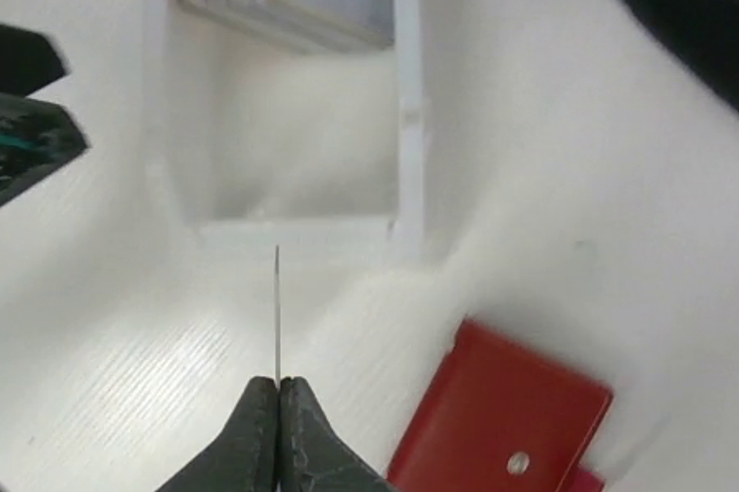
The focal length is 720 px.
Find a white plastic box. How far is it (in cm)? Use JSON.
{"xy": [286, 134], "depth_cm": 37.8}
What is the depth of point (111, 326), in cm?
39.5
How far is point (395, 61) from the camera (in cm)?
36.8
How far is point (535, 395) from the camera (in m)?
0.337
